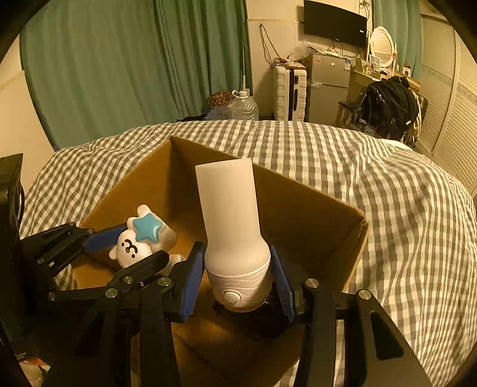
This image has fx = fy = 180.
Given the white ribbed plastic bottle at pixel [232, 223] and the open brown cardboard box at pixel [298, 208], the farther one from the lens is the open brown cardboard box.
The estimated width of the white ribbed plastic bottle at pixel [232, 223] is 3 cm.
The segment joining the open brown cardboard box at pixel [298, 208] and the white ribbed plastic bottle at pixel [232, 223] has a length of 7 cm.
